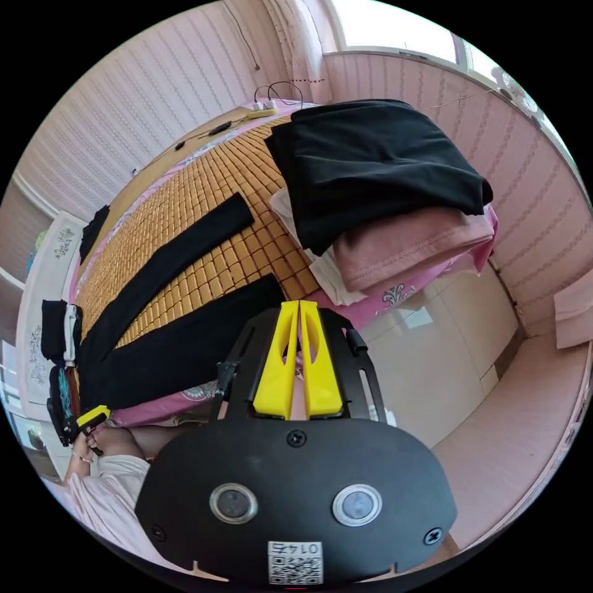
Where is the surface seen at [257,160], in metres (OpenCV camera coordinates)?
(-0.131, -0.459, 0.436)

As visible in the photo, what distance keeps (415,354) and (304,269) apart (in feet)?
2.53

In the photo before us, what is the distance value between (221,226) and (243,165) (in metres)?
0.29

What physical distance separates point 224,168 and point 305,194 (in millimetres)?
522

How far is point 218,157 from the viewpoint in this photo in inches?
20.36

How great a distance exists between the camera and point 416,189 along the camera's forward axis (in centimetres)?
13.3

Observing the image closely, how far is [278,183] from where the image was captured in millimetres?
367

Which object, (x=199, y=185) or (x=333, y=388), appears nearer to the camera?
(x=333, y=388)

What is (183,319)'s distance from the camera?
305 mm

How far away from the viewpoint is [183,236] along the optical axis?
0.37 meters

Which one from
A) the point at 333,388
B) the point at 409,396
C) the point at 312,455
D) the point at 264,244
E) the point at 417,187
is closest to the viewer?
the point at 312,455

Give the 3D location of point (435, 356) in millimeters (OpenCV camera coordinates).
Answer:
(692, 268, 686)

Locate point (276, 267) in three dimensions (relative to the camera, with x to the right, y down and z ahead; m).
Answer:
(-0.038, -0.064, 0.299)

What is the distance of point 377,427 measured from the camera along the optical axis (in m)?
0.04

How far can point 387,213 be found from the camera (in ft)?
0.52

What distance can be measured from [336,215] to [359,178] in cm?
4.7

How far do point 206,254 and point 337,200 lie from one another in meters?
0.31

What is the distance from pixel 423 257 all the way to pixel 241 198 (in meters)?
0.40

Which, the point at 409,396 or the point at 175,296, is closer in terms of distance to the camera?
the point at 175,296

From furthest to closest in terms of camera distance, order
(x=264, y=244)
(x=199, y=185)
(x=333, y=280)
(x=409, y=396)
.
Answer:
(x=409, y=396), (x=199, y=185), (x=264, y=244), (x=333, y=280)

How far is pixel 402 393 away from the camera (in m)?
0.68

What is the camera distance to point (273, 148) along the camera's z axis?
235 mm

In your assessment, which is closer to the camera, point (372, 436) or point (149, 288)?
point (372, 436)
